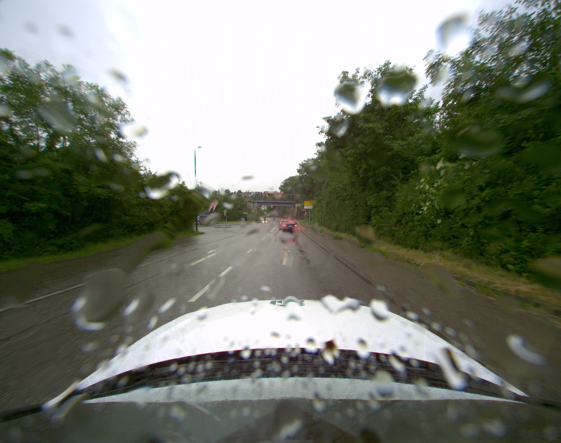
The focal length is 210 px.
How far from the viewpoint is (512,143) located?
520 cm

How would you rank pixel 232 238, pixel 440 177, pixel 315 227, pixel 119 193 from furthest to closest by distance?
pixel 315 227 > pixel 232 238 > pixel 119 193 > pixel 440 177

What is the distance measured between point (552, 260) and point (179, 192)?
22885 millimetres

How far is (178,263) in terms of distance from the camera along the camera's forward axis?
7.56 metres

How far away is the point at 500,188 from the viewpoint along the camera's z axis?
5.29 metres

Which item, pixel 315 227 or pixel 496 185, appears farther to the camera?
pixel 315 227

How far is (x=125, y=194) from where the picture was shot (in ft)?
43.6

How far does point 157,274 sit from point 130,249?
23.4 ft

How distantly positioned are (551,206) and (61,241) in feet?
53.9

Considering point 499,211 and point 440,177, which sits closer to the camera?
point 499,211

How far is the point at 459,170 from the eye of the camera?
654cm

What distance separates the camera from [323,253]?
9.44m

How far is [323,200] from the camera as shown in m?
30.0

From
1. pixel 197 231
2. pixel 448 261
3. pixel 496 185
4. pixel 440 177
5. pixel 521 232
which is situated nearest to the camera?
pixel 521 232

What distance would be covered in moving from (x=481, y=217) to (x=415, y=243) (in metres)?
2.98

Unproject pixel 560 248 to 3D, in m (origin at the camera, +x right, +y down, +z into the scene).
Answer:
(5.36, 0.55, 4.07)

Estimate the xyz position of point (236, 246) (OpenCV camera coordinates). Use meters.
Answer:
(-2.73, 1.50, 11.94)

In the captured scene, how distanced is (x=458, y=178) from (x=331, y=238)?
10492mm

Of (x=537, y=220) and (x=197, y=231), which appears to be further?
(x=197, y=231)

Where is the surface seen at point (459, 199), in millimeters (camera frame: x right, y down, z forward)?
(4979, -586, 5955)

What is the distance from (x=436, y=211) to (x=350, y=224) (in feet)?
28.6

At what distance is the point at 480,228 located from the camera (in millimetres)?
5667

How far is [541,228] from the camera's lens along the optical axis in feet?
14.6
